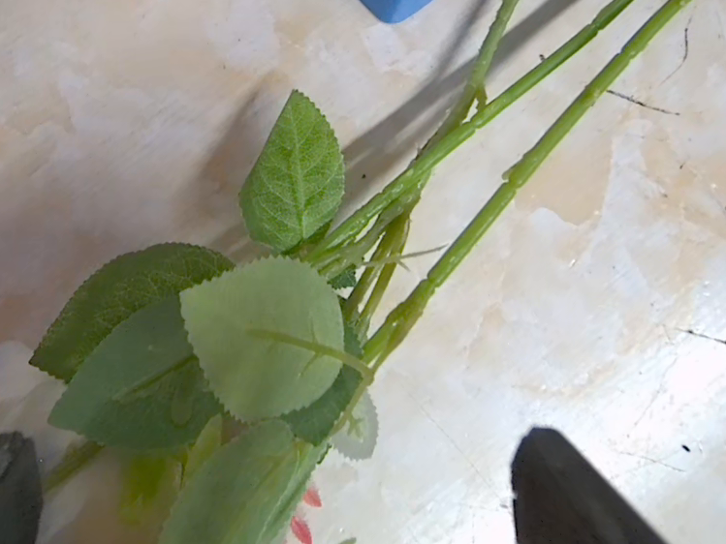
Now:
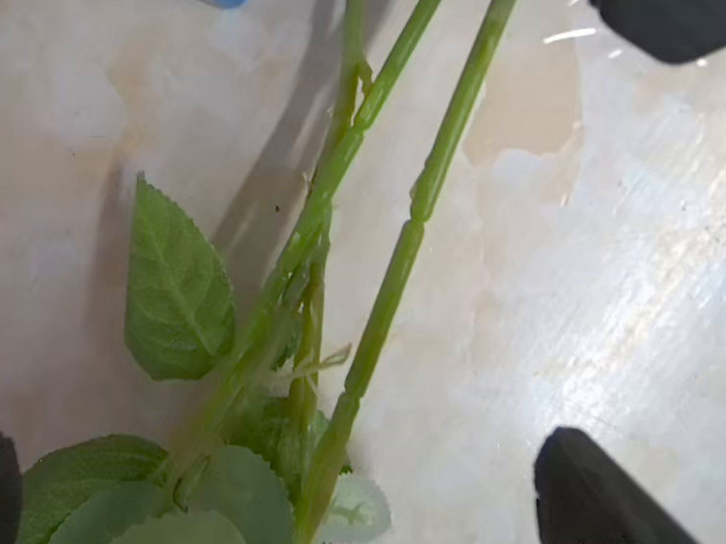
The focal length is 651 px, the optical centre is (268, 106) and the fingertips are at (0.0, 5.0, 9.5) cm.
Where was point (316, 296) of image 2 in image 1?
[401, 227]
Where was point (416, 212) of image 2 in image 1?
[487, 210]
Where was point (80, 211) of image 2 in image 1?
[210, 110]
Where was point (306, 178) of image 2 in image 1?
[409, 153]
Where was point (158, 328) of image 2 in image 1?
[272, 199]
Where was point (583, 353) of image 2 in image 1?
[552, 384]
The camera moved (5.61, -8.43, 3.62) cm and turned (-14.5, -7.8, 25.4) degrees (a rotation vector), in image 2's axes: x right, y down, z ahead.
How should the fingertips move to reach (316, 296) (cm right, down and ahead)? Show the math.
In image 1: (401, 227)
Lens distortion: small
Corrected for the turn = (401, 227) rotated by (14.5, 7.8, -25.4) degrees = (498, -24)
Parallax in y = -24 - 296 = -320 px
Pixels from centre = -24 - 106 = -130 px
Depth = (focal length * move down - pixels from centre * move ahead) / parallax = (651 * (-8.43) - (-130) * 3.62) / (-320) = (-5487.93 - (-470.6)) / (-320) = -5017.33 / (-320) = 15.7 cm
Right of the camera: about 1.2 cm
Down from the camera: about 4.3 cm
From the fingertips = (right, down, depth) - fingertips = (1.2, 4.3, 15.7) - (0.0, 5.0, 9.5) = (1.2, -0.7, 6.2) cm
If I closed now, would that point be between the fingertips? no
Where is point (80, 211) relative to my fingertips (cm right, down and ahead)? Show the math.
In image 1: (210, 110)
Lens distortion: small
Corrected for the turn = (210, 110) rotated by (14.5, 7.8, -25.4) degrees = (267, -47)
Parallax in y = -47 - 211 = -258 px
Pixels from centre = -47 - 106 = -153 px
Depth = (focal length * move down - pixels from centre * move ahead) / parallax = (651 * (-8.43) - (-153) * 3.62) / (-258) = (-5487.93 - (-553.86)) / (-258) = -4934.07 / (-258) = 19.1 cm
Right of the camera: about -5.5 cm
Down from the camera: about 2.9 cm
From the fingertips = (right, down, depth) - fingertips = (-5.5, 2.9, 19.1) - (0.0, 5.0, 9.5) = (-5.5, -2.1, 9.6) cm
If I closed now, would that point be between the fingertips? no
